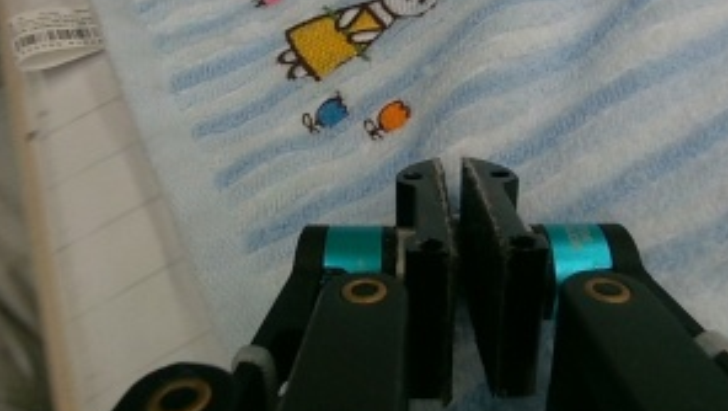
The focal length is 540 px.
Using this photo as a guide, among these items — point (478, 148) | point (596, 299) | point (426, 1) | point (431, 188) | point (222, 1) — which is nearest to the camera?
point (596, 299)

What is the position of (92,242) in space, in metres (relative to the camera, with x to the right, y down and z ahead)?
(-0.065, 0.009, 0.133)

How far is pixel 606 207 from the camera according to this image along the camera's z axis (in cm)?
10.7

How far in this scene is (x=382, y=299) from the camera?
0.218 feet

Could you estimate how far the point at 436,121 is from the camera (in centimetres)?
13.1

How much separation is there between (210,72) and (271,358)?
11.2 centimetres

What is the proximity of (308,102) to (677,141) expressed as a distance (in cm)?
9.1

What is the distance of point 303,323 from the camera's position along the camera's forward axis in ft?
0.237

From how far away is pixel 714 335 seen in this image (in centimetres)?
6.3

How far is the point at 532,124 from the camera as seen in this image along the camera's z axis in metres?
0.125

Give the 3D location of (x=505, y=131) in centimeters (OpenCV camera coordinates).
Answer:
(3.4, -1.8, 12.6)

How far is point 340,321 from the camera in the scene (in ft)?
0.206

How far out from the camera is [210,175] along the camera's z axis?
0.457 ft

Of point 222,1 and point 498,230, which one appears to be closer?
point 498,230

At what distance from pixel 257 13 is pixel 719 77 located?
12.8 centimetres

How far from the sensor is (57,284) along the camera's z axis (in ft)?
0.427

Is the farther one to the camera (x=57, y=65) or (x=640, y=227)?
(x=57, y=65)

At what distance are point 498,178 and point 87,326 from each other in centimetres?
9.5

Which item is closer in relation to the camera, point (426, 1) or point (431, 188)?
point (431, 188)

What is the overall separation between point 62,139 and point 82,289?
4.9 centimetres

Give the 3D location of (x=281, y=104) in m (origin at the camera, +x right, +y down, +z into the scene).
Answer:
(-0.022, -0.027, 0.146)

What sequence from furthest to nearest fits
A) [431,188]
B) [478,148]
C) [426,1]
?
[426,1], [478,148], [431,188]
